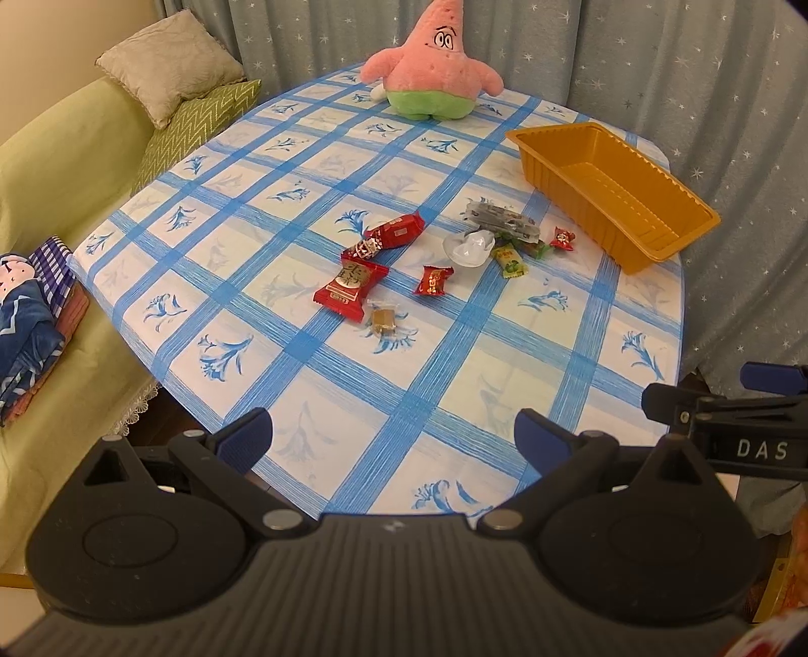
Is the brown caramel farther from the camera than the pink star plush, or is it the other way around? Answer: pink star plush
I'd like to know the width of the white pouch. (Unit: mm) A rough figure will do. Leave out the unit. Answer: 50
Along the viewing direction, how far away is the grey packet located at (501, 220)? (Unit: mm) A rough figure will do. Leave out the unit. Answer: 381
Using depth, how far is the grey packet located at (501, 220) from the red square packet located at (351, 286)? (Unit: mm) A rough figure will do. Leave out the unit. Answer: 175
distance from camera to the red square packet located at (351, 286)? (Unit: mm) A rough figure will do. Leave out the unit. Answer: 345
